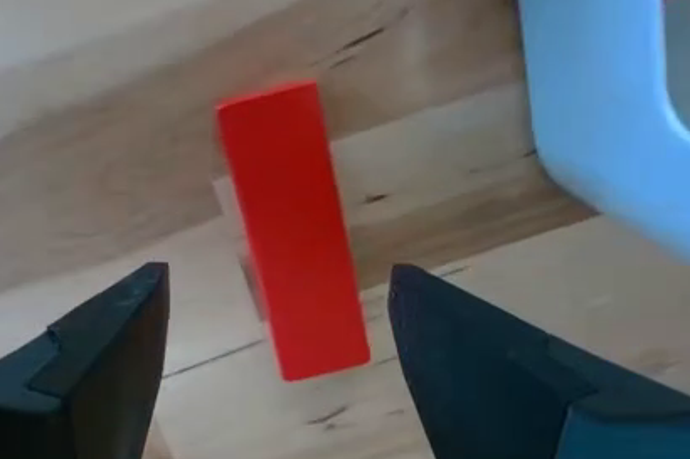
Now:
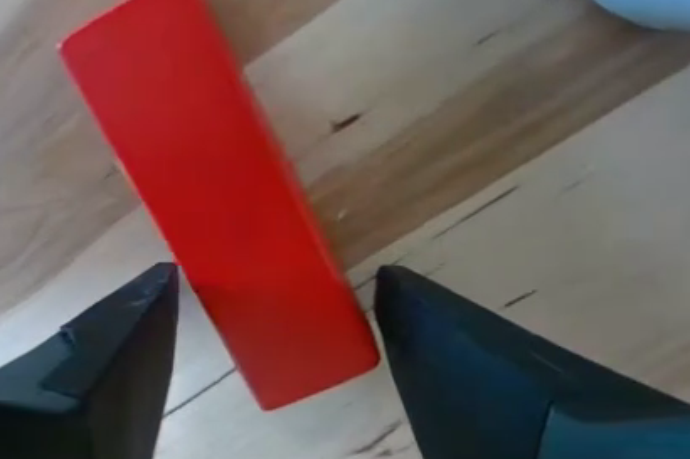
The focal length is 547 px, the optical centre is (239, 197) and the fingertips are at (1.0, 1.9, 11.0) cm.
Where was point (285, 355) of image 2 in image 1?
[307, 342]
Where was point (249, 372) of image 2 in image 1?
[280, 350]
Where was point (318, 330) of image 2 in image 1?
[330, 332]
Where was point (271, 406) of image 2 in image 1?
[289, 378]
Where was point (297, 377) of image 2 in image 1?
[311, 360]
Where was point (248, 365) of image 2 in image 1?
[281, 345]
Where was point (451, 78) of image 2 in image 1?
[448, 189]
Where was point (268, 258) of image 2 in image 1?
[315, 277]
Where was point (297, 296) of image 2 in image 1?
[325, 306]
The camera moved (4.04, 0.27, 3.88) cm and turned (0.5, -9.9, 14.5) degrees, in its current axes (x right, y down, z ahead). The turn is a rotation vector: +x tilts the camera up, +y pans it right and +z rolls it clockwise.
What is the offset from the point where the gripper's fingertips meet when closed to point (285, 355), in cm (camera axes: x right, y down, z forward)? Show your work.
Same point in image 1: (307, 342)
Lens distortion: small
Corrected for the turn = (307, 342) rotated by (-0.5, 9.9, -14.5) degrees = (442, 319)
Parallax in x = 442 - 285 = 157 px
Pixels from centre = 442 - 239 = 203 px
Depth = (focal length * move right - pixels from centre * move ahead) / parallax = (547 * 4.04 - 203 * 3.88) / 157 = (2209.88 - 787.64) / 157 = 1422.24 / 157 = 9.1 cm
Right of the camera = (x - centre x) * depth / focal length = (285 - 239) * 9.1 / 547 = 0.8 cm
Down from the camera = (y - centre y) * depth / focal length = (355 - 197) * 9.1 / 547 = 2.6 cm
Offset = (right, down, depth) - fingertips = (0.8, 2.6, 9.1) - (1.0, 1.9, 11.0) = (-0.2, 0.7, -1.9) cm
Between the fingers? yes
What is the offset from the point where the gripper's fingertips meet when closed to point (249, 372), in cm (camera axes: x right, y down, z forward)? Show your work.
Same point in image 1: (280, 350)
Lens distortion: small
Corrected for the turn = (280, 350) rotated by (-0.5, 9.9, -14.5) degrees = (416, 333)
Parallax in x = 416 - 249 = 167 px
Pixels from centre = 416 - 239 = 177 px
Depth = (focal length * move right - pixels from centre * move ahead) / parallax = (547 * 4.04 - 177 * 3.88) / 167 = (2209.88 - 686.76) / 167 = 1523.12 / 167 = 9.1 cm
Right of the camera = (x - centre x) * depth / focal length = (249 - 239) * 9.1 / 547 = 0.2 cm
Down from the camera = (y - centre y) * depth / focal length = (372 - 197) * 9.1 / 547 = 2.9 cm
Offset = (right, down, depth) - fingertips = (0.2, 2.9, 9.1) - (1.0, 1.9, 11.0) = (-0.8, 1.0, -1.9) cm
Between the fingers? yes
